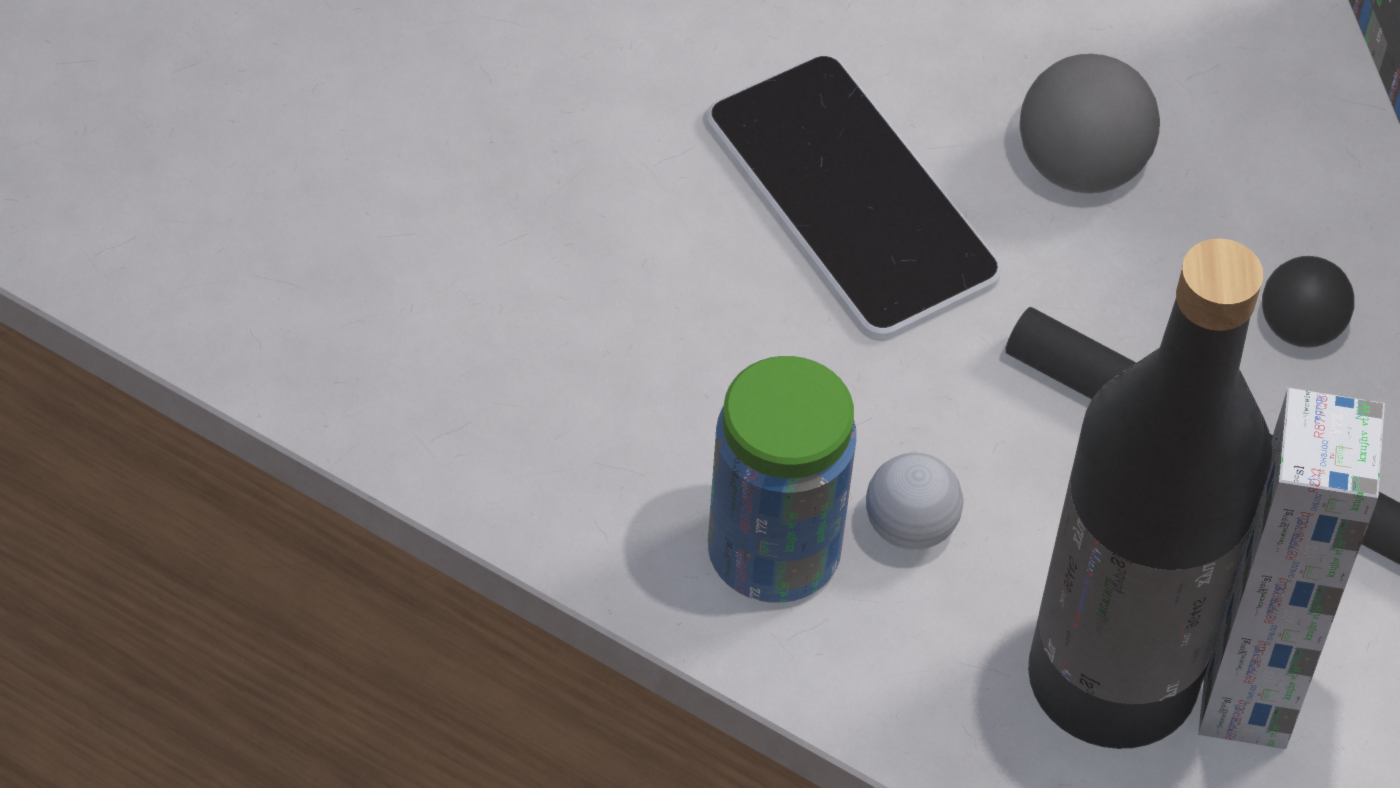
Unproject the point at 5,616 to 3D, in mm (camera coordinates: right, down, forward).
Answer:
(-464, 149, 2369)

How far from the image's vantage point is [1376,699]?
5.126ft

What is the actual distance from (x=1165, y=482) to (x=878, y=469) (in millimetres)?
226

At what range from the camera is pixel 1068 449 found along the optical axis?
5.349 ft

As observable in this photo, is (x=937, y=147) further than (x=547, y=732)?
No

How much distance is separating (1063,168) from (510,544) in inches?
12.65

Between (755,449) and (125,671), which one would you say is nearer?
(755,449)

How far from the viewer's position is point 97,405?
246.6 centimetres

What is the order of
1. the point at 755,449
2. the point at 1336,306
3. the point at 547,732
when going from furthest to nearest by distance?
1. the point at 547,732
2. the point at 1336,306
3. the point at 755,449

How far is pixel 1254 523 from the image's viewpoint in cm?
144.9

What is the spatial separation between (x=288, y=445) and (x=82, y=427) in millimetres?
873

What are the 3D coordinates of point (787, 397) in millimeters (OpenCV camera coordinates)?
(37, 1, 1499)

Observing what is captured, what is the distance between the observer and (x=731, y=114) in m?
1.72

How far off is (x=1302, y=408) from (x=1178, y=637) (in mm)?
124

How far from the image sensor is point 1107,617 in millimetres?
1460

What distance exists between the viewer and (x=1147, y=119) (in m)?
1.67

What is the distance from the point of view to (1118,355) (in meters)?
1.63
